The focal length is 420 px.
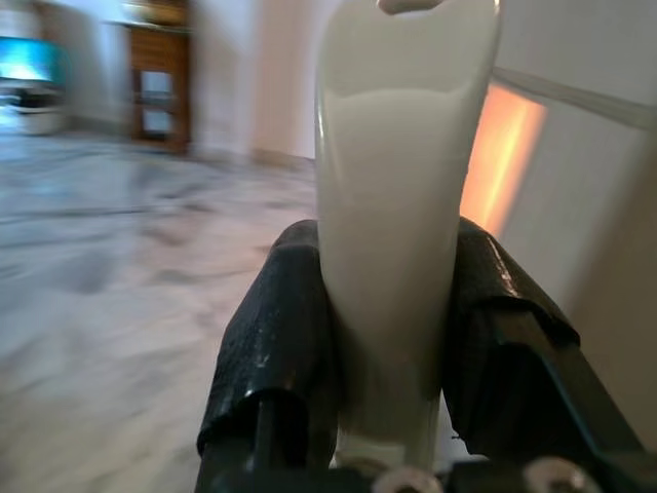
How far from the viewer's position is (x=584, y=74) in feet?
2.549

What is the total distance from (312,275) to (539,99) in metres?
1.039

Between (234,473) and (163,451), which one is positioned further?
(163,451)

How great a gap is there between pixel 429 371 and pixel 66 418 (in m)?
1.068

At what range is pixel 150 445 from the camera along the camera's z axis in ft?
2.828

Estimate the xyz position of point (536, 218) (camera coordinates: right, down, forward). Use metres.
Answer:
(0.402, -0.044, 0.801)

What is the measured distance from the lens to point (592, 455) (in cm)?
7.3

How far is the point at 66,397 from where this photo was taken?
3.053 feet

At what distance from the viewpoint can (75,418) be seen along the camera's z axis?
0.893m

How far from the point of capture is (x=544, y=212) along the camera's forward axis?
77.9cm

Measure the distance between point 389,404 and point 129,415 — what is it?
101.9cm

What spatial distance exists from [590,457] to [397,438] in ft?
0.115

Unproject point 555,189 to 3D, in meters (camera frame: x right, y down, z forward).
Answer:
(0.418, -0.095, 0.762)

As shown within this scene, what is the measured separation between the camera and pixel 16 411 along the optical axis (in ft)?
2.921

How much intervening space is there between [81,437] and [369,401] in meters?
1.018

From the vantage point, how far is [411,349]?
6.4 cm

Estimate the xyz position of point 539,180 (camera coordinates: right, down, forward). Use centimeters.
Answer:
(42.1, -12.1, 82.7)

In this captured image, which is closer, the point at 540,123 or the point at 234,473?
the point at 234,473

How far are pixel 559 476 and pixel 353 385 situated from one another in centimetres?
4.0

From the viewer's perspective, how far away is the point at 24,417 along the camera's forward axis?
2.893ft

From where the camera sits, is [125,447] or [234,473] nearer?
[234,473]
